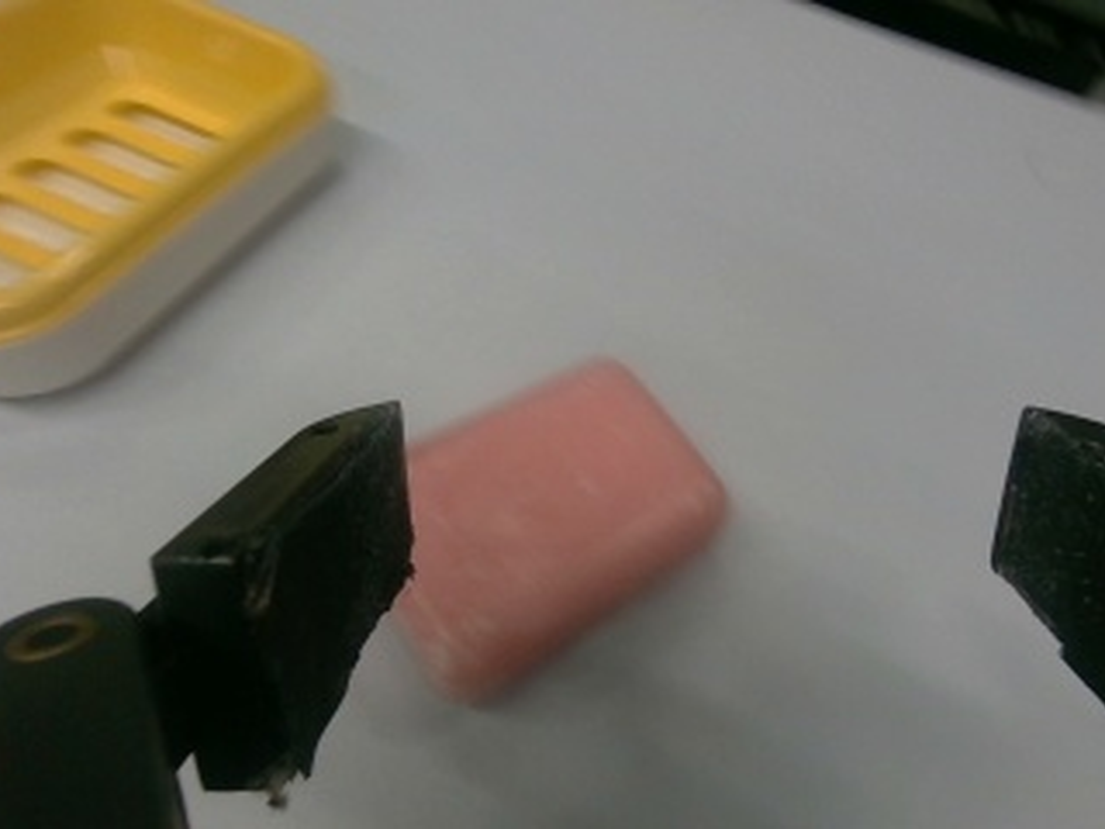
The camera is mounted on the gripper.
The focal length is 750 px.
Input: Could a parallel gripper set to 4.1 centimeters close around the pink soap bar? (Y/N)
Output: N
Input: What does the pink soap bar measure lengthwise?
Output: roughly 7.5 centimeters
